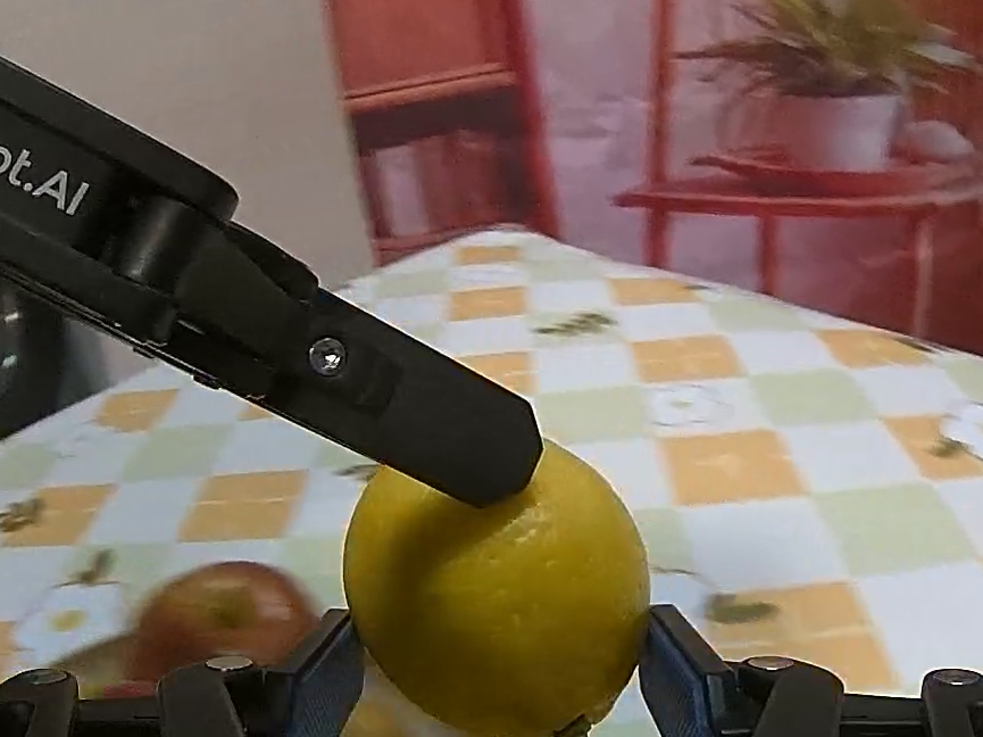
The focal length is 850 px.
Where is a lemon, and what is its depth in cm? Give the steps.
Location: (505, 617)
Opposite edges: (354, 624), (647, 579)
Size in the image = √((647 − 354)² + (624 − 579)²) = 296 px
Real size ≈ 4.7 cm
Depth = focal length × real size / size in the image = 850 × 4.7 / 296 = 13.5 cm
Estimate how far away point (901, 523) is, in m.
0.30
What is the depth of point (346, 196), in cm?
116.4
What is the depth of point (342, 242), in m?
1.20
